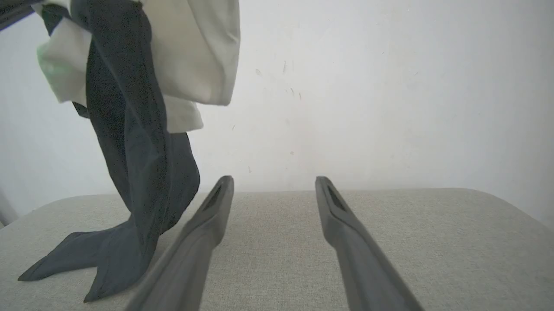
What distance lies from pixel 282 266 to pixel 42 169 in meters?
0.91

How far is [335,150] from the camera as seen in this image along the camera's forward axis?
578 millimetres

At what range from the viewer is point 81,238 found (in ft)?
1.12

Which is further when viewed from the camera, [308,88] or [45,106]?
[45,106]

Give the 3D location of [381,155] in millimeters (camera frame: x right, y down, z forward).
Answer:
(288, 2, 573)

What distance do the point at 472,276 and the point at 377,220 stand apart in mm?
137

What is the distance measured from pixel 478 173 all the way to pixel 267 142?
1.946 ft

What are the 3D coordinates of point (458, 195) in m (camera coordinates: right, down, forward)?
(0.383, 0.086, 0.433)

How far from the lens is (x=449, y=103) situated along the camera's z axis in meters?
0.50

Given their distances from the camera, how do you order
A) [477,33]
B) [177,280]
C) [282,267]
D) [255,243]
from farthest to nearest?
[477,33] > [255,243] > [282,267] > [177,280]

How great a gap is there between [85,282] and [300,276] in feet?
0.92

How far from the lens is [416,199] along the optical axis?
1.389ft

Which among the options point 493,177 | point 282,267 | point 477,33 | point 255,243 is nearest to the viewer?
point 282,267

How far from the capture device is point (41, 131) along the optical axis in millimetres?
630

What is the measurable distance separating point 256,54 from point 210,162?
12.67 inches

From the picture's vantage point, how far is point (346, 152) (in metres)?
0.58

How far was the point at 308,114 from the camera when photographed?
0.54 meters

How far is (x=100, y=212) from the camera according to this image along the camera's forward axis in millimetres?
443

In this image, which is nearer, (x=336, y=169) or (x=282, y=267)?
(x=282, y=267)

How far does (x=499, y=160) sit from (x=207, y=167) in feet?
2.67

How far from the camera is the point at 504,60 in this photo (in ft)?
1.48

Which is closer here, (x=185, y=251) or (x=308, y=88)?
(x=185, y=251)

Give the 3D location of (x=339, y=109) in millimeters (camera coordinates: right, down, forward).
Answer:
(161, -114, 532)
